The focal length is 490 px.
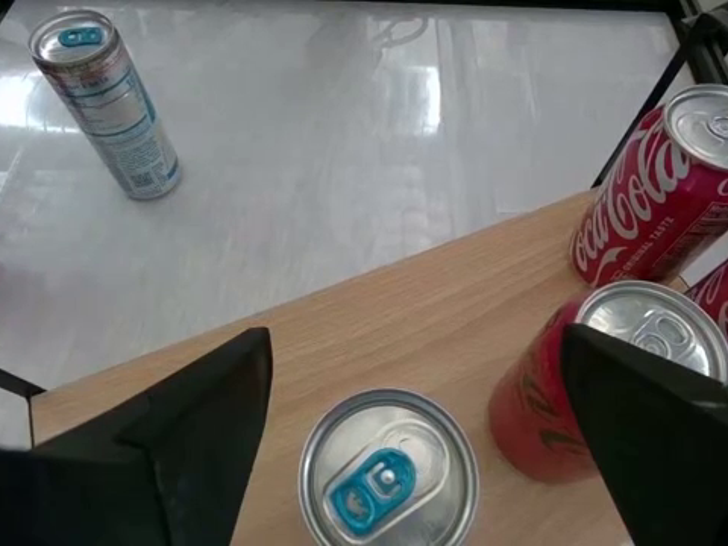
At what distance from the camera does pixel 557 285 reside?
31.4cm

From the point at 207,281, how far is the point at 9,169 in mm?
218

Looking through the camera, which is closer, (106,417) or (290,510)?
(106,417)

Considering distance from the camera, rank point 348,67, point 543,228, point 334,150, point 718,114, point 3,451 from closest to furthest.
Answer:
point 3,451 → point 718,114 → point 543,228 → point 334,150 → point 348,67

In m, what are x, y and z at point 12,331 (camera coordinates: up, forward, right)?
(-0.042, 0.354, -0.251)

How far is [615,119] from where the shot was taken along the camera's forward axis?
17.99 inches

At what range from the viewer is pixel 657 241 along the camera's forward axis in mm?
250

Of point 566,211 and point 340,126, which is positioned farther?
point 340,126

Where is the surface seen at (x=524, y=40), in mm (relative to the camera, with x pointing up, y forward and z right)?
(244, 514, 168)

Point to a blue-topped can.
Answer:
(387,473)

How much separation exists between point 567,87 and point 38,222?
48.9 cm

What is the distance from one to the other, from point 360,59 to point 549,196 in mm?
235

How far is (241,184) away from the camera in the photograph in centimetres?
42.0

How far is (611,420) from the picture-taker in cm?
8.9

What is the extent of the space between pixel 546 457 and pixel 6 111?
535 mm

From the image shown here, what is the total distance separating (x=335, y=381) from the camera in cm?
28.5

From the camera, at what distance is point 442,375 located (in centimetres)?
28.7

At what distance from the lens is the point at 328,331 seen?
0.300 meters
